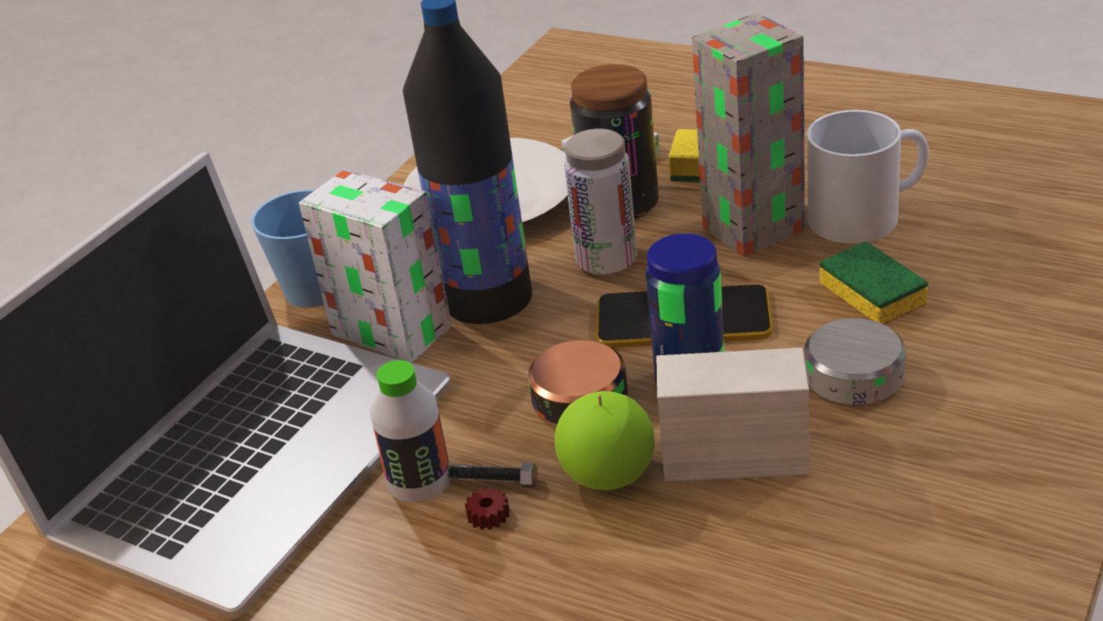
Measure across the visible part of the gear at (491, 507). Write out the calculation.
True size ≈ 3.4 cm
Opposite edges: (467, 512), (508, 505)
Apparent size = √((508 - 467)² + (512 - 505)²) = 42 px
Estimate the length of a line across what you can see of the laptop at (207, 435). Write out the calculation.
True size ≈ 30.7 cm
Opposite edges: (50, 265), (307, 543)
Apparent size = √((307 - 50)² + (543 - 265)²) = 379 px
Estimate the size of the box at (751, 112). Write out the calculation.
True size ≈ 22.6 cm
Opposite edges: (746, 16), (759, 249)
Apparent size = √((759 - 746)² + (249 - 16)²) = 233 px
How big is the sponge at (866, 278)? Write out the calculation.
True size ≈ 9.2 cm
Opposite edges: (832, 256), (912, 309)
Apparent size = √((912 - 832)² + (309 - 256)²) = 96 px
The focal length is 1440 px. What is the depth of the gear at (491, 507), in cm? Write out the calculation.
Distance from the camera = focal length · true size / apparent size = 1440 · 3.4 / 42 = 116.6 cm
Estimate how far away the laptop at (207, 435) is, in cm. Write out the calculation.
Distance from the camera = focal length · true size / apparent size = 1440 · 30.7 / 379 = 116.6 cm
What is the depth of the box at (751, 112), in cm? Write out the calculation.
Distance from the camera = focal length · true size / apparent size = 1440 · 22.6 / 233 = 139.7 cm
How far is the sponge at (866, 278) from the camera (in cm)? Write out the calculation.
Distance from the camera = focal length · true size / apparent size = 1440 · 9.2 / 96 = 138.0 cm
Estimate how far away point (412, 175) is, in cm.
156.5
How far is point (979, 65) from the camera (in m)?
2.954
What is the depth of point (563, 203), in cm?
152.8
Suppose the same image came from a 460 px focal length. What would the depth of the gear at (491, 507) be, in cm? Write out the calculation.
Distance from the camera = focal length · true size / apparent size = 460 · 3.4 / 42 = 37.2 cm
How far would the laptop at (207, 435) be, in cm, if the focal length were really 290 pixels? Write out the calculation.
Distance from the camera = focal length · true size / apparent size = 290 · 30.7 / 379 = 23.5 cm
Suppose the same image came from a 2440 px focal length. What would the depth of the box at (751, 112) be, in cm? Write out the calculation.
Distance from the camera = focal length · true size / apparent size = 2440 · 22.6 / 233 = 236.7 cm
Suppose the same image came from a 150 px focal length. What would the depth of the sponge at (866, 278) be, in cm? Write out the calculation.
Distance from the camera = focal length · true size / apparent size = 150 · 9.2 / 96 = 14.4 cm
